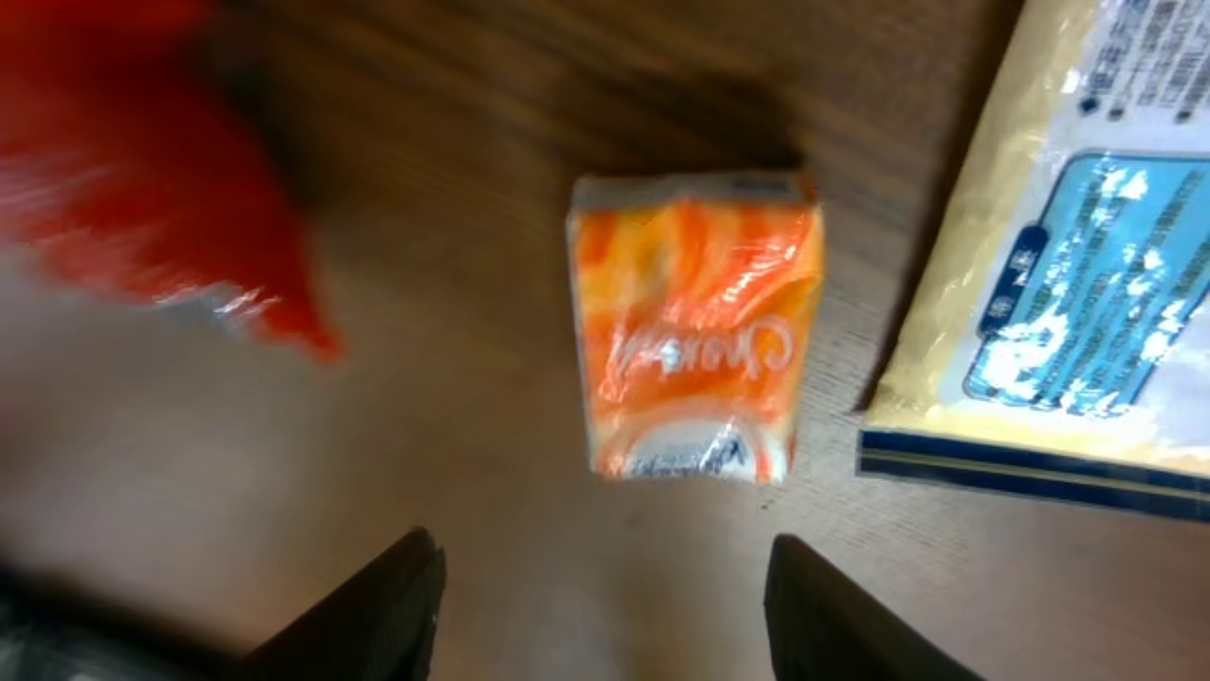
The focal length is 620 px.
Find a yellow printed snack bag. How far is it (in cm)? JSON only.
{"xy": [694, 244], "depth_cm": 12.2}
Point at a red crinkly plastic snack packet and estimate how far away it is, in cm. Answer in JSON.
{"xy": [144, 207], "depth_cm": 12.0}
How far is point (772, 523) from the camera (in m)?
0.200
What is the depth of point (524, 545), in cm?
22.8
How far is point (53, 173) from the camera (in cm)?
11.1
